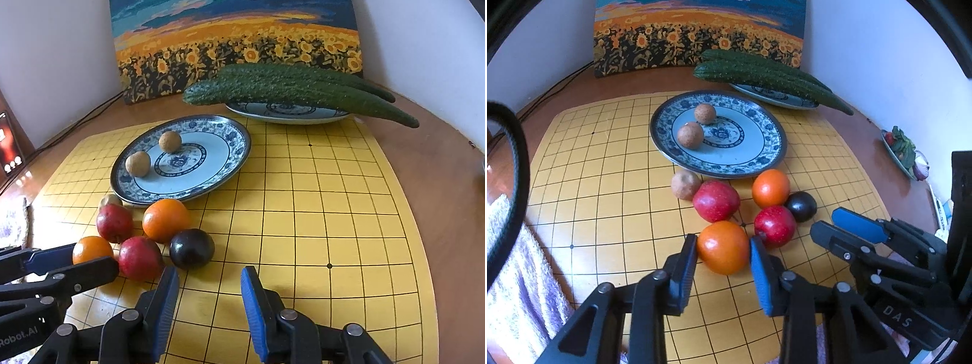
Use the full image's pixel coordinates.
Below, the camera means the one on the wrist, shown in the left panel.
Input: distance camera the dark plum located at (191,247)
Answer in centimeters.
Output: ~13.4 centimeters.
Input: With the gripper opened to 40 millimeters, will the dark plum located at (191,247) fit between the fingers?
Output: Yes.
